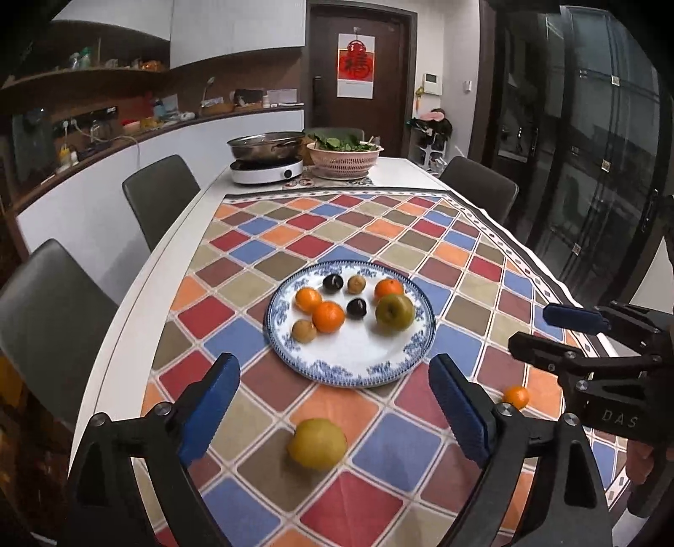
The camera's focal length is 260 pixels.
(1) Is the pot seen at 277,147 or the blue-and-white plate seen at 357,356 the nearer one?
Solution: the blue-and-white plate
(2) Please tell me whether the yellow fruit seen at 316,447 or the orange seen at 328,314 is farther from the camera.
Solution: the orange
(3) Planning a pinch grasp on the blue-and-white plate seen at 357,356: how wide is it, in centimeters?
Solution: ~21 centimeters
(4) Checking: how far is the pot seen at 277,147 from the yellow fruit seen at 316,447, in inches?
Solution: ~29 inches
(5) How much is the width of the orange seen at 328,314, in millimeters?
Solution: ~38 millimeters
